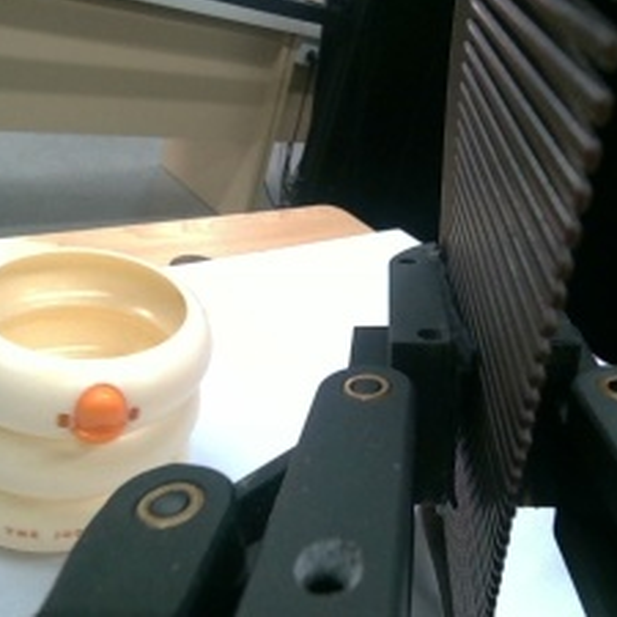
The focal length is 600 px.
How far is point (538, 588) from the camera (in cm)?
31.5
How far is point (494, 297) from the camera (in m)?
0.08
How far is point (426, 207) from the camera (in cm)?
152.4
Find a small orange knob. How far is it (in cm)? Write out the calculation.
Pixel: (100, 412)
Edges: (78, 438), (121, 391)
Size in the image = √((121 − 78)² + (438 − 391)²) = 64 px
Real size ≈ 2.2 cm
Depth = focal length × real size / size in the image = 600 × 2.2 / 64 = 20.6 cm
